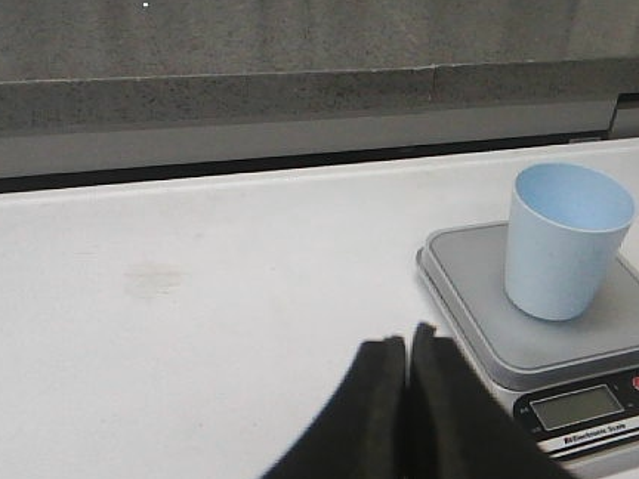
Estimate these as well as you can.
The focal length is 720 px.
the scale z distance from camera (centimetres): 44.9
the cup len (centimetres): 10.1
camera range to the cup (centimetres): 47.6
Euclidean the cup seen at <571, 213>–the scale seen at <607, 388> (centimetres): 11.2
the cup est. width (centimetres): 6.5
